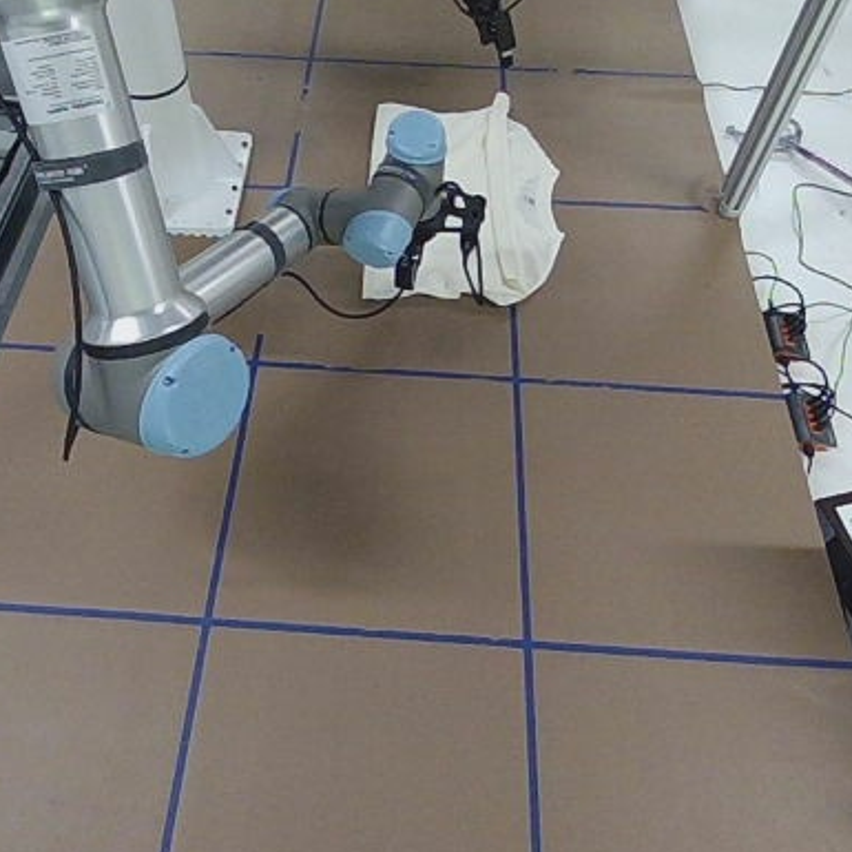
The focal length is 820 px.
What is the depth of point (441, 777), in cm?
91.7
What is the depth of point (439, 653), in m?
1.00
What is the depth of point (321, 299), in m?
1.31
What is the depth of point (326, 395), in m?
1.22
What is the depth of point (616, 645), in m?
1.00
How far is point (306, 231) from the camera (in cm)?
105.4
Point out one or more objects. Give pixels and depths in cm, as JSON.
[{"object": "reacher grabber stick", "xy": [793, 140], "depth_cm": 169.2}, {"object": "grey aluminium frame post", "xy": [802, 65], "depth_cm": 118.5}]
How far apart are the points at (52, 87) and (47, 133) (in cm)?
3.6
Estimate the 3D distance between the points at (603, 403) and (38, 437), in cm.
81.4
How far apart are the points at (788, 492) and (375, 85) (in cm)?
108.1
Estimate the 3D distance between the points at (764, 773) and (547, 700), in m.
0.25
